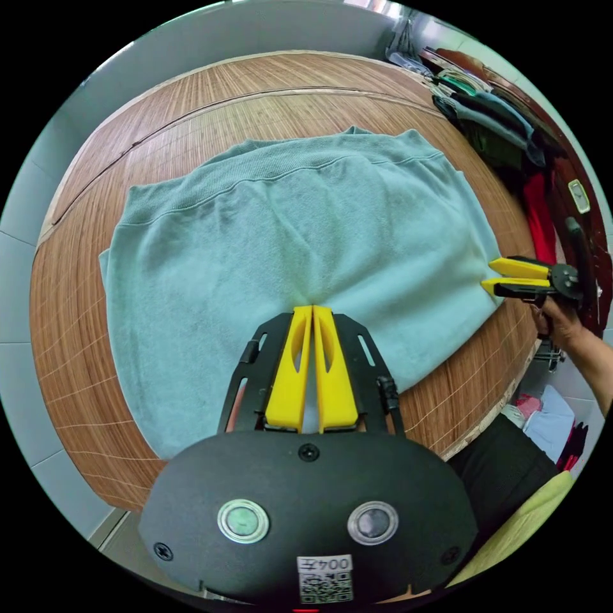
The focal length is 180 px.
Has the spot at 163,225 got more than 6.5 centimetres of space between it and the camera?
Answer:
Yes.
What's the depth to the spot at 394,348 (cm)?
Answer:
Approximately 16.4 centimetres.
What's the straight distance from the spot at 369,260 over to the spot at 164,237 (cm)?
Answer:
Approximately 21.8 centimetres.
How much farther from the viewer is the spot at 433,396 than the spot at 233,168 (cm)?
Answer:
Approximately 3.0 centimetres.
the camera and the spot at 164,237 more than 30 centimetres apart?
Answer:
No.
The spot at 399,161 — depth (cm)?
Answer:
Approximately 18.0 centimetres.
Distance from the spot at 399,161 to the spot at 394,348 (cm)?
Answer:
Approximately 25.0 centimetres.
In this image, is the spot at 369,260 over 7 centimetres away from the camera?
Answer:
Yes.
